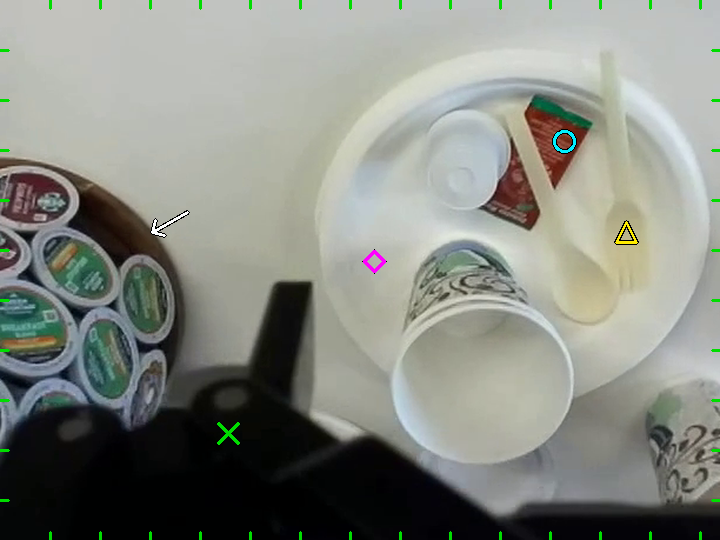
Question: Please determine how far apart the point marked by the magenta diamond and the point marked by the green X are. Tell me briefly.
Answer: 410 millimeters

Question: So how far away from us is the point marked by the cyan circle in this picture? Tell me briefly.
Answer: Estimated at 476 millimeters.

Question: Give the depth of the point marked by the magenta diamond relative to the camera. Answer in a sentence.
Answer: I'd estimate 519 millimeters.

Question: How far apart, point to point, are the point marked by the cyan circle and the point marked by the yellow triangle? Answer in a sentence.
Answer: That's roughly 68 millimeters.

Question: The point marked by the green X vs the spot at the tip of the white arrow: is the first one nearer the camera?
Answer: Yes

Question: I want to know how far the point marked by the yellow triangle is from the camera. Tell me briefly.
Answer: About 497 millimeters.

